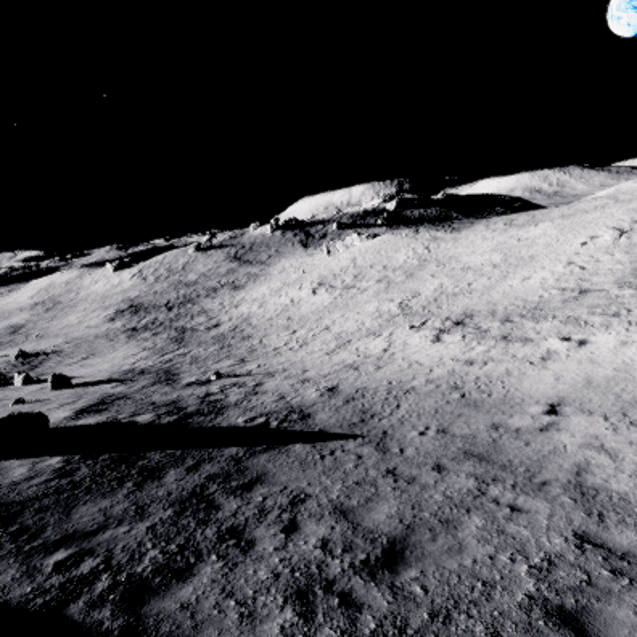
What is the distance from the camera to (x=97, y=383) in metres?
32.3

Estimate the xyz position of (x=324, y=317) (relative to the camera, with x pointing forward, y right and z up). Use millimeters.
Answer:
(47148, 319, -13)

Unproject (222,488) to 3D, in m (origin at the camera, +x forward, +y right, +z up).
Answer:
(11.19, -2.16, -3.79)

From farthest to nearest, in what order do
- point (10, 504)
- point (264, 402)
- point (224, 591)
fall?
point (264, 402) > point (10, 504) > point (224, 591)

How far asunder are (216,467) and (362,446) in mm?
3867

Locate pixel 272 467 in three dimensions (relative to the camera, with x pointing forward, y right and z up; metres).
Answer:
(12.40, -1.16, -3.65)

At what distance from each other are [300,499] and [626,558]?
18.0ft

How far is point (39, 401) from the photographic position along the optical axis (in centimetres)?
2681

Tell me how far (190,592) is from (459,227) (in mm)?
66786

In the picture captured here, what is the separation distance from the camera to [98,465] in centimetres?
1293

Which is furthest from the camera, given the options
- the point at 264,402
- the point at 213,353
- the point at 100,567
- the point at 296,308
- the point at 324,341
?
the point at 296,308

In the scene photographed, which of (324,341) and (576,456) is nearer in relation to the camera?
(576,456)

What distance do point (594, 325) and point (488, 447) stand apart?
525 inches

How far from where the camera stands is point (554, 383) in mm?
17420

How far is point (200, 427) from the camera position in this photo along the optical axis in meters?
16.4

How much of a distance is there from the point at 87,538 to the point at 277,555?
11.9ft

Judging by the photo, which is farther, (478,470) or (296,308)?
(296,308)

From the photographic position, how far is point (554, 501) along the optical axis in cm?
1000

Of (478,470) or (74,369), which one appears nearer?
(478,470)

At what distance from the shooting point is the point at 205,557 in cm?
831

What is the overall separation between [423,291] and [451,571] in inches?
1520

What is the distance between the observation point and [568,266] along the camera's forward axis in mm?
38627

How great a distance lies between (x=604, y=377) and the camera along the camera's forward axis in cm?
1717
